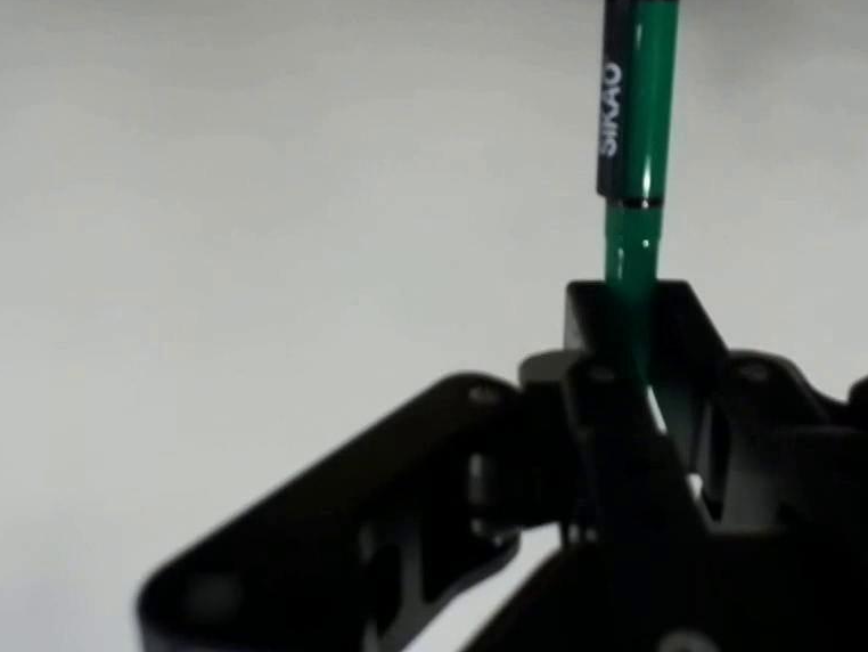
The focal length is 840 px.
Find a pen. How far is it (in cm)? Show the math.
Pixel: (638, 99)
Edge pixels: (598, 136), (668, 141)
Size in pixels = √((668 − 598)² + (141 − 136)²) = 70 px
Physical size ≈ 1.2 cm
Depth = focal length × physical size ÷ size in pixels = 840 × 1.2 ÷ 70 = 14.4 cm
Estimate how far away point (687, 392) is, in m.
0.14
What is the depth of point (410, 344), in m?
0.51
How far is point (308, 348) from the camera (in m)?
0.50
